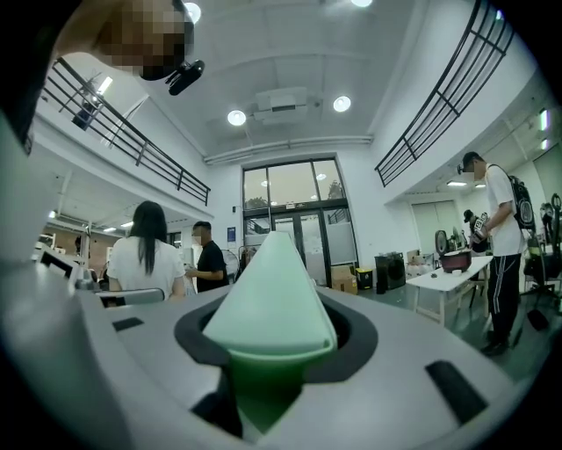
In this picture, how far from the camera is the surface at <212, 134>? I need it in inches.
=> about 156.0 inches
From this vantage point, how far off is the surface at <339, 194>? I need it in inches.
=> about 154.1 inches
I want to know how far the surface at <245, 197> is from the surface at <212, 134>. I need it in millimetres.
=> about 2677 millimetres
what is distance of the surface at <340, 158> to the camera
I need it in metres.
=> about 3.833 metres
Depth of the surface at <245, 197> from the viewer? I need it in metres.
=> about 4.334 metres
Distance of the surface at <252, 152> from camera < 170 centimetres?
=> no
